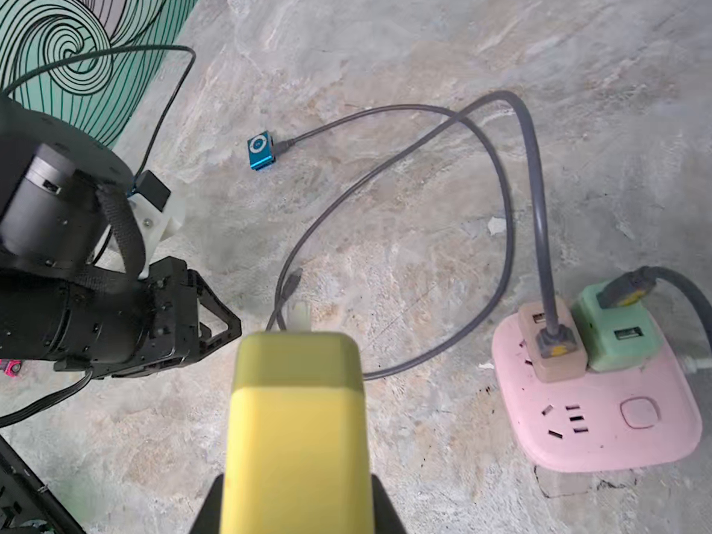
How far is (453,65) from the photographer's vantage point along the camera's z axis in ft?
1.471

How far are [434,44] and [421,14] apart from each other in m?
0.053

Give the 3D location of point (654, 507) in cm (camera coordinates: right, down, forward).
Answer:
(17.6, 13.6, 27.8)

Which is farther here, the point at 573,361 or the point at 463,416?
the point at 463,416

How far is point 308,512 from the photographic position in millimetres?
66

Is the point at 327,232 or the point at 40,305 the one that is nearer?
the point at 40,305

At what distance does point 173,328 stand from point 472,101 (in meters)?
0.346

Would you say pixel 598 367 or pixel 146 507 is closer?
pixel 598 367

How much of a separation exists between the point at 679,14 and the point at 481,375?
343 millimetres

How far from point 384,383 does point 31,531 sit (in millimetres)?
353

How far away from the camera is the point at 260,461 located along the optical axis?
0.225 ft

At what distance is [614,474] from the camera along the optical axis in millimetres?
288

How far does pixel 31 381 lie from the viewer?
441 millimetres

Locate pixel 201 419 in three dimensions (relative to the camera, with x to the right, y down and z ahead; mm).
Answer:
(-147, 134, 364)

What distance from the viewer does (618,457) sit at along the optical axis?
266 mm

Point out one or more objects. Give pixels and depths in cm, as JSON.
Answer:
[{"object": "pink power strip", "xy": [598, 424], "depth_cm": 27.4}, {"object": "yellow adapter", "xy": [294, 442], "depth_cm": 7.0}]

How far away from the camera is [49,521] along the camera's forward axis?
354mm

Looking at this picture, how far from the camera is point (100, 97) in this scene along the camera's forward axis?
1.861 ft
